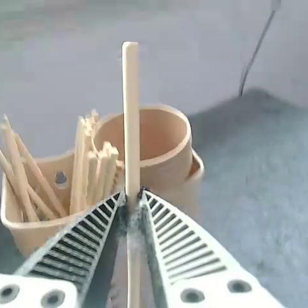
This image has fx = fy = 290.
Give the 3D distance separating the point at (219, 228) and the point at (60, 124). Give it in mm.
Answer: Approximately 284mm.
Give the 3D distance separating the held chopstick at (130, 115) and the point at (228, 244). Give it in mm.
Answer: Approximately 302mm.
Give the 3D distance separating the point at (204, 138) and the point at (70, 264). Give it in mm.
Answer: Approximately 492mm.
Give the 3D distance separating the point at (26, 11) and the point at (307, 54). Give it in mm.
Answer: Approximately 735mm.
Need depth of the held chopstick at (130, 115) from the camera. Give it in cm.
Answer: 10.6cm from the camera.
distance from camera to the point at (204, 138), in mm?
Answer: Estimated at 560mm.
